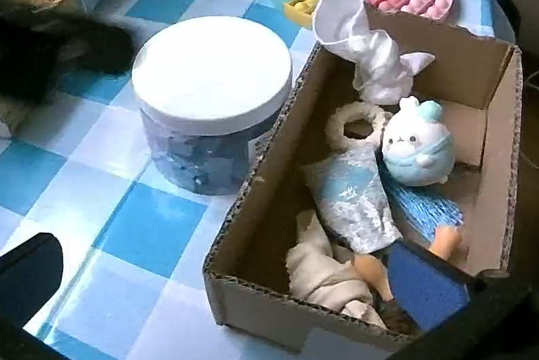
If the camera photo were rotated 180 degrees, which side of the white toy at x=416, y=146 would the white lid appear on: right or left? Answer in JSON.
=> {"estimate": "right"}
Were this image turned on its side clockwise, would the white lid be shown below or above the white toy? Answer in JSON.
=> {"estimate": "above"}
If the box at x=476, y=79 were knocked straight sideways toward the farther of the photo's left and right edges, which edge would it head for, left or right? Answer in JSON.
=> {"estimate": "left"}
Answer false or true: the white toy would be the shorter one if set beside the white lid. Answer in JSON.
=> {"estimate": "true"}
